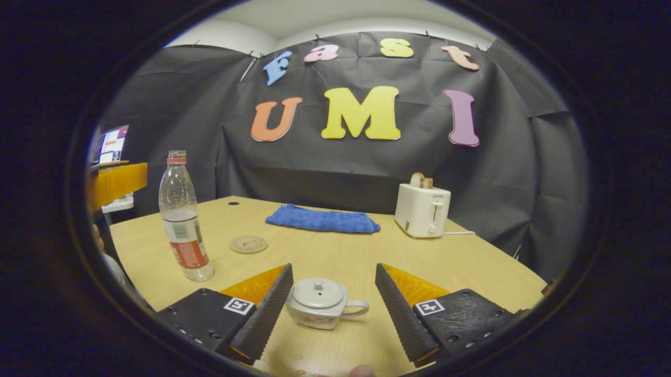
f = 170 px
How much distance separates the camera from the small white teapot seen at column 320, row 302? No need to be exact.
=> 12 cm
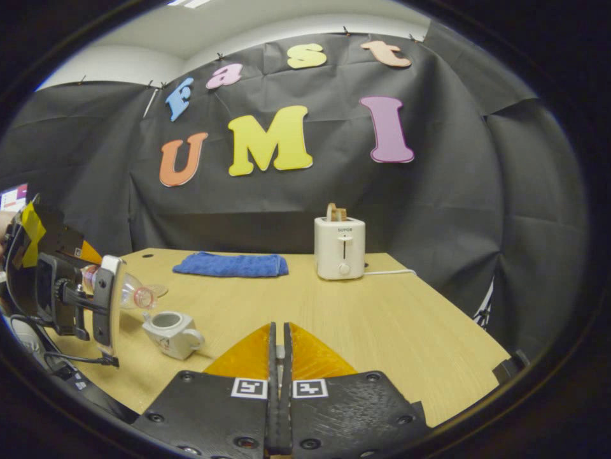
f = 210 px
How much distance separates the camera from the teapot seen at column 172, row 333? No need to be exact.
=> 17 cm
